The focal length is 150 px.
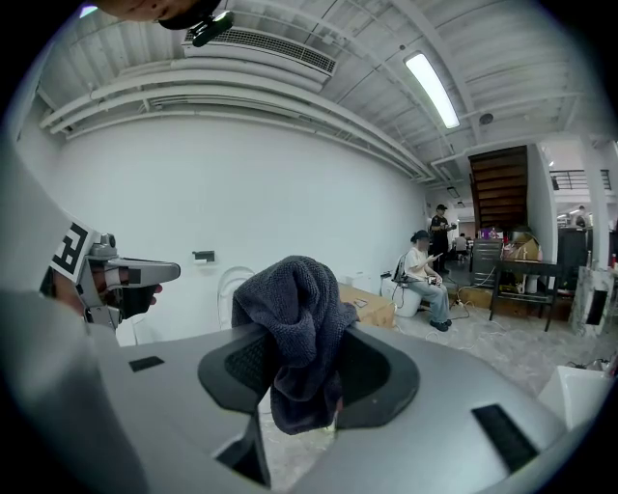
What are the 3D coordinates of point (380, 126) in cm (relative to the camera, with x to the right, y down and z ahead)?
(106.7, -183.8, 168.7)

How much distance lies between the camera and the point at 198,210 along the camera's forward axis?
104.2cm

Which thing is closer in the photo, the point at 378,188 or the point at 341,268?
the point at 341,268

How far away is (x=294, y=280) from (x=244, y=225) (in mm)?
1309

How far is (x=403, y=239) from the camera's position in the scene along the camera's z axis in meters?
2.52

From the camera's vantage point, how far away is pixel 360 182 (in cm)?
193.5

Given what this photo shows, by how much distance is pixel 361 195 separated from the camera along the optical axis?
194.1 cm

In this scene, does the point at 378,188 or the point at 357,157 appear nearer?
the point at 357,157

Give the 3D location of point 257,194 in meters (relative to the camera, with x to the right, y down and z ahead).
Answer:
(-0.497, -0.514, 1.286)

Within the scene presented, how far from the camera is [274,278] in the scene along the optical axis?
0.288 ft

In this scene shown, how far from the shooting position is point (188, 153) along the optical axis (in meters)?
0.95

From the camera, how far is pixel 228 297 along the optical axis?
37.47 inches

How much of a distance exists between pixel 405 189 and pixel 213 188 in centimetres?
326.5

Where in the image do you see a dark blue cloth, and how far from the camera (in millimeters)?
(294,328), 80 millimeters

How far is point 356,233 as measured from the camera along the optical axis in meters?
1.90

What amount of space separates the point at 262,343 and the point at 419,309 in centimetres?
265.1

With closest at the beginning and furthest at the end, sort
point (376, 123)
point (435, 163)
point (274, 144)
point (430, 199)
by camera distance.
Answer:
point (274, 144), point (376, 123), point (435, 163), point (430, 199)

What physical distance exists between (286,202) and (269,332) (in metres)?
1.46
